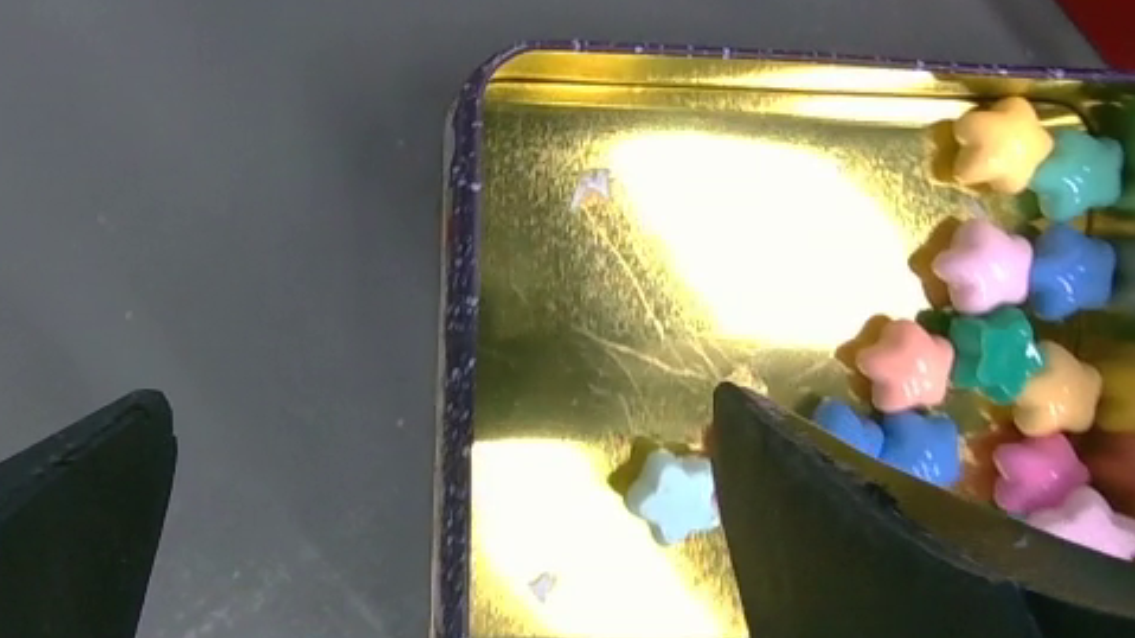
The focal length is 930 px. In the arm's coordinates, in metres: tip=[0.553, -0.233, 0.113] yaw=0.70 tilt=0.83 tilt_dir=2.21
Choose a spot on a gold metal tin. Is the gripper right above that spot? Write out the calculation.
Gold metal tin: at (681, 221)
Where the gripper would land: (421, 354)
Gap right in the picture ~ 0.066 m
Gap up in the picture ~ 0.033 m
Picture right, in the arm's axes = (cos(yaw), sin(yaw)) = (cos(0.70), sin(0.70)) = (0.765, 0.644)
Picture up, in the arm's axes = (-sin(yaw), cos(yaw)) = (-0.644, 0.765)
Move = gap right * picture right + gap up * picture up = 0.066 * (0.765, 0.644) + 0.033 * (-0.644, 0.765) = (0.029, 0.068) m
Goal = tip + move = (0.553, -0.233) + (0.029, 0.068) = (0.582, -0.165) m
Distance to move = sqrt(0.029**2 + 0.068**2) = 0.074 m
Lined up (within 0.02 m)? 0.074 >= 0.02, so no
